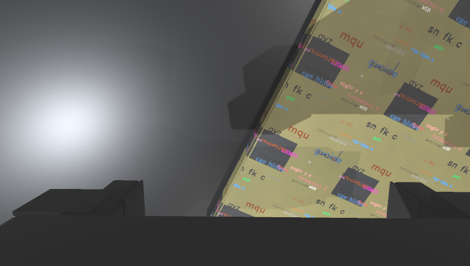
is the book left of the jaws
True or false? false
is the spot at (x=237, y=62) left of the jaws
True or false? true
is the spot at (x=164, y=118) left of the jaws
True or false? true
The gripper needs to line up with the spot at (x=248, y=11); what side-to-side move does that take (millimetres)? left 7
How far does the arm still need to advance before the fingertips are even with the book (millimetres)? 41
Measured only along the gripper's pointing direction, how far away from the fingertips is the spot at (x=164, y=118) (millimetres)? 57
